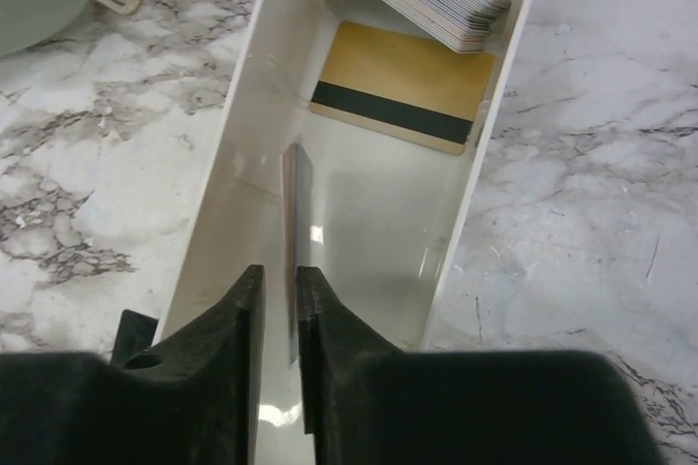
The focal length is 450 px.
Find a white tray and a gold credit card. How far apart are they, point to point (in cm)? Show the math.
White tray: at (391, 186), depth: about 23.7 cm
Gold credit card: at (401, 87), depth: about 23.7 cm
Gap in the image plane: about 5.3 cm
Depth gap = 23.7 - 23.7 = 0.0 cm
Total distance = sqrt(gap in the image plane^2 + depth gap^2) = sqrt(5.3^2 + 0.0^2) = 5.3 cm
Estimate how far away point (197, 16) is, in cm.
27.4
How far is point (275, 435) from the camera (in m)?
0.243
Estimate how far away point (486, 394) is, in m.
0.032
